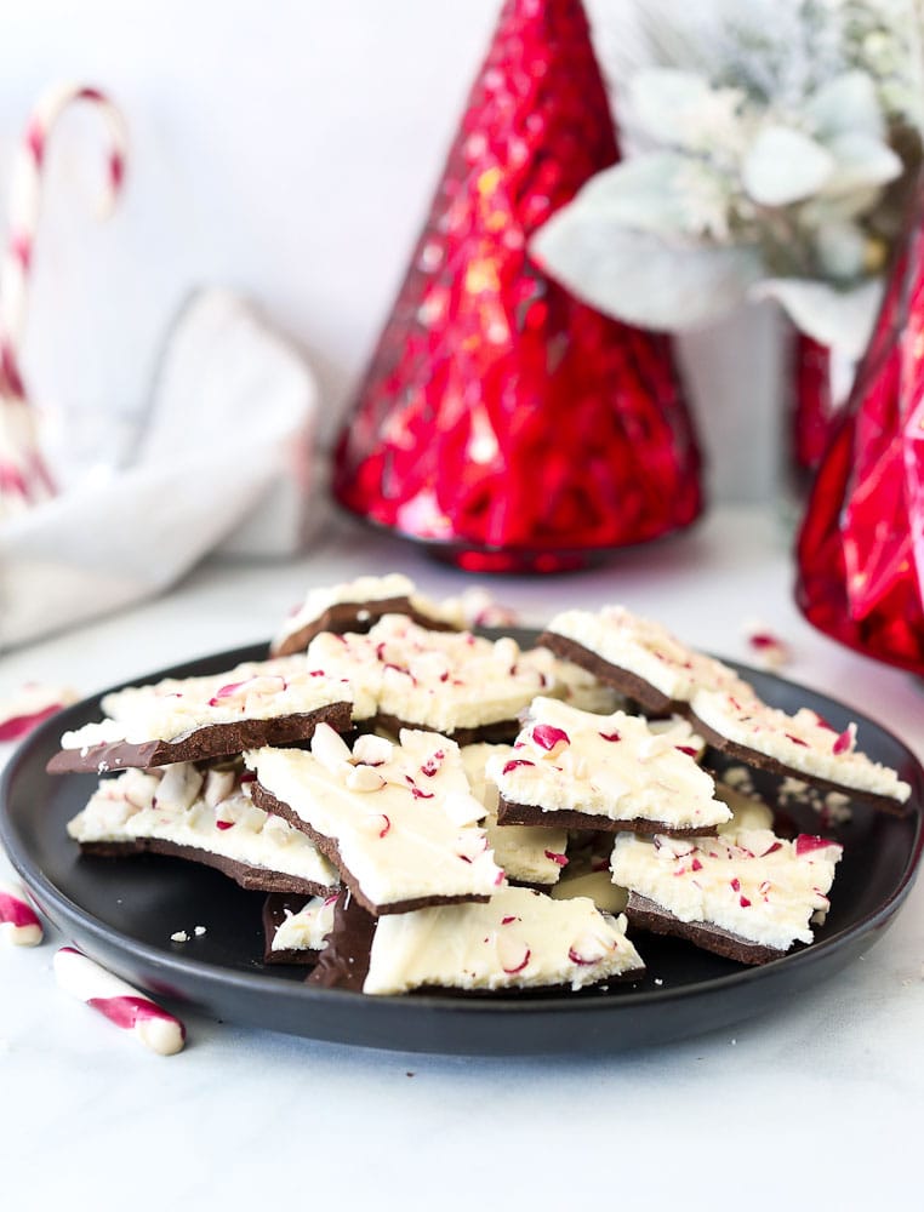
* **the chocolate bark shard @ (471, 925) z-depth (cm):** 51.7
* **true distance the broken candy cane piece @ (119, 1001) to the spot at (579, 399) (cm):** 35.3
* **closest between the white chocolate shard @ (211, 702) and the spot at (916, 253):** white chocolate shard @ (211, 702)
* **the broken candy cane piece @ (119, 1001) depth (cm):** 52.9
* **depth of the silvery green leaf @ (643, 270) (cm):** 80.0
